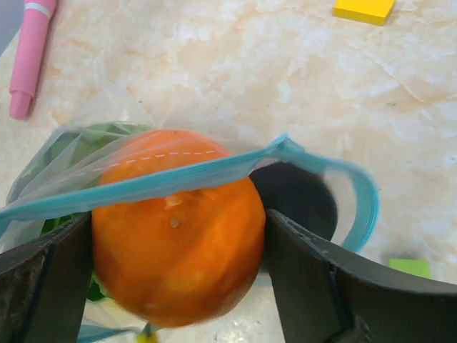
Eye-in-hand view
Question: Which way would you flick the green block at x=415, y=264, left or right from the camera's view, to widen its gap to the orange at x=177, y=243?
Answer: right

Question: With x increasing rightward in the image, would sorting the list [the orange at x=177, y=243, the green block at x=415, y=264] by descending x leave it unchanged?
Answer: no

Question: A laser rangefinder at the camera fires one pulse that strikes both the orange at x=177, y=243 and the green block at x=415, y=264. Does the reflection off the orange at x=177, y=243 come back earlier?
Answer: yes

Question: A robot reported the orange at x=177, y=243 as the more distant object compared with the green block at x=415, y=264. Was that report accurate?
Answer: no

